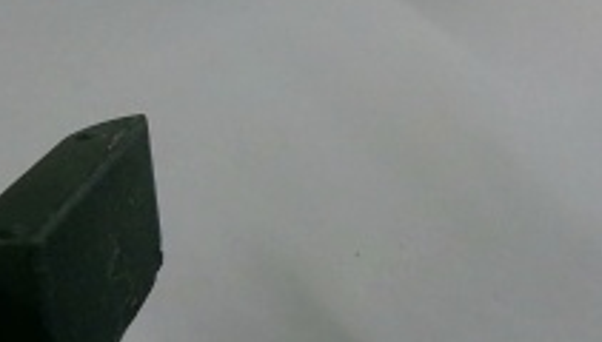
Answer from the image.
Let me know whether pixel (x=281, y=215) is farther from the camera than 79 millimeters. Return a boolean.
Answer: true
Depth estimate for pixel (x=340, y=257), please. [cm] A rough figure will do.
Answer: Around 17 centimeters.
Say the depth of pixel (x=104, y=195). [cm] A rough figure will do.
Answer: 8 centimeters.
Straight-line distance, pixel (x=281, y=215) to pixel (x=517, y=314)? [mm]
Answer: ~71 millimeters
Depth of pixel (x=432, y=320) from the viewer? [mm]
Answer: It's roughly 164 millimeters from the lens.
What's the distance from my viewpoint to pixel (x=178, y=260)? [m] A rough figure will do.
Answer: Roughly 0.17 meters.
